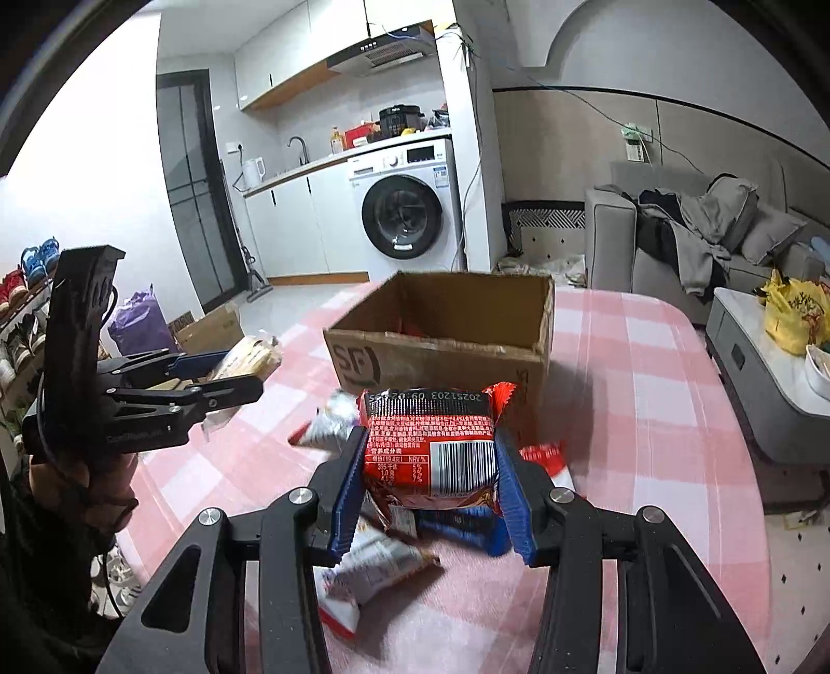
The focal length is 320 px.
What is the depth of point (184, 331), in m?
1.342
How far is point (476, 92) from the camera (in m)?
1.467
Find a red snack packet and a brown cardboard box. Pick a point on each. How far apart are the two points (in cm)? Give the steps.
Red snack packet: pixel (430, 450), depth ~ 10.6 cm
Brown cardboard box: pixel (445, 331), depth ~ 47.8 cm
Gap in the image plane ~ 7.5 cm
Depth gap = 47.8 - 10.6 = 37.2 cm
Distance = sqrt(gap in the image plane**2 + depth gap**2) = sqrt(7.5**2 + 37.2**2) = 37.9 cm
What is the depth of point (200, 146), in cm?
183.7
